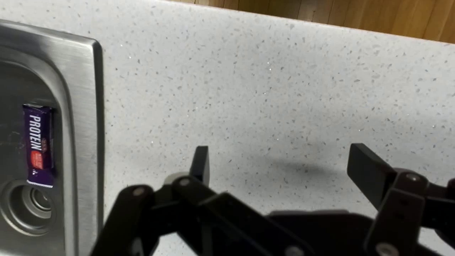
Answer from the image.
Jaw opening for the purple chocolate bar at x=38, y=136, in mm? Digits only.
28
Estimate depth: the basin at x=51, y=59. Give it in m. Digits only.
0.248
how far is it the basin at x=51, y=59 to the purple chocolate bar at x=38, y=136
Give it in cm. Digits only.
8.8
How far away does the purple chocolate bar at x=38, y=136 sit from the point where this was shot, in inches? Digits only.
11.0
